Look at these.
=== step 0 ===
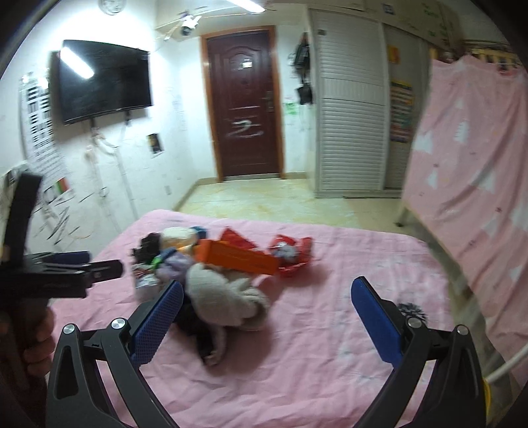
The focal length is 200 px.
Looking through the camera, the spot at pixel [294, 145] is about eight feet away.
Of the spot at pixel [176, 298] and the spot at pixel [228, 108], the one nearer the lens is the spot at pixel [176, 298].
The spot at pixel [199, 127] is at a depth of seven feet.
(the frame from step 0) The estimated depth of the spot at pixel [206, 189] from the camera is eight feet.
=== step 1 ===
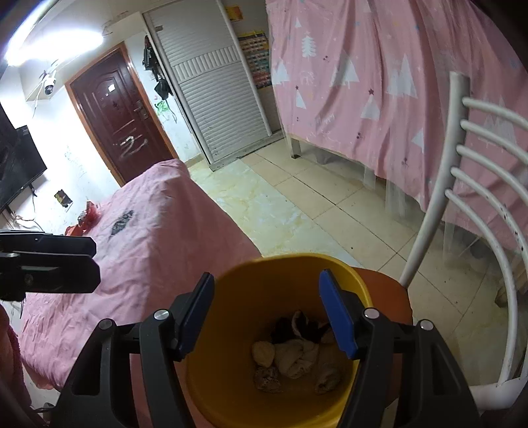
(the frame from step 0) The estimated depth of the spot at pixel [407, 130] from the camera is five feet.
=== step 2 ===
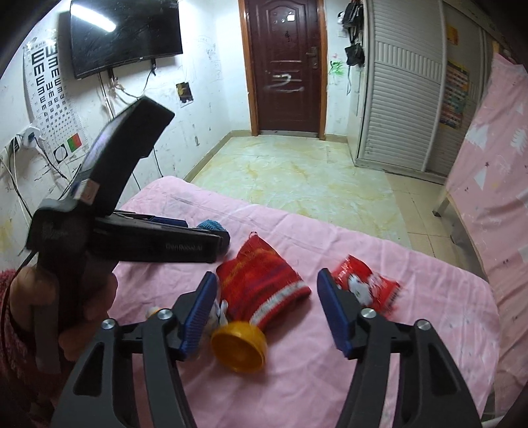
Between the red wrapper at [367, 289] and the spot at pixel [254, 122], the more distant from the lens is the spot at pixel [254, 122].
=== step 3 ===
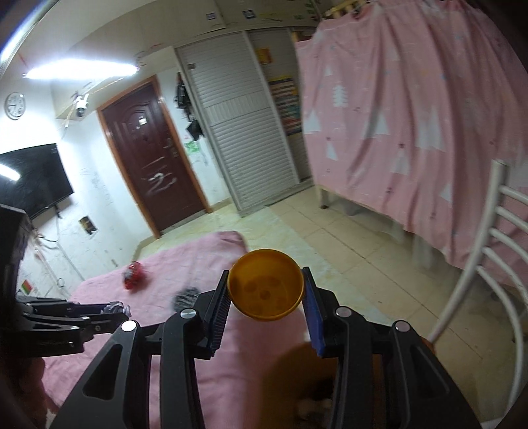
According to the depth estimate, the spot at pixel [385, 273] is three feet from the camera.
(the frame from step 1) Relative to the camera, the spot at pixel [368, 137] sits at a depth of three feet.
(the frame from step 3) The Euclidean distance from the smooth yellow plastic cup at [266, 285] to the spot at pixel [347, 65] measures four feet.
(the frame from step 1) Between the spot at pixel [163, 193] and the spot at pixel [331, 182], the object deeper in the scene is the spot at pixel [331, 182].
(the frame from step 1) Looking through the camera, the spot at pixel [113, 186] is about seven feet away.
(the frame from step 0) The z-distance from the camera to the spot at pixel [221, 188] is eight feet.
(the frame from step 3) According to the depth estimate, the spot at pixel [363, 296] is three feet from the camera.
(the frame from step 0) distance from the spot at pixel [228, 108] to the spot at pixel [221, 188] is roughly three feet
